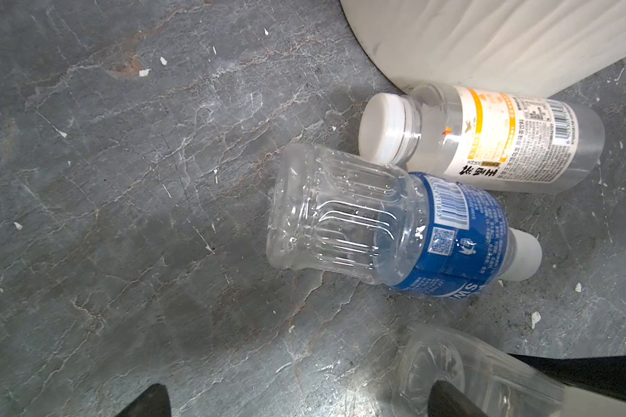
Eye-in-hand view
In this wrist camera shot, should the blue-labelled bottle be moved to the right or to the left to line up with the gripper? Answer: left
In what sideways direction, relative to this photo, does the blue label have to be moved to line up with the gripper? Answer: left
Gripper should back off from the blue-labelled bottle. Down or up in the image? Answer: down
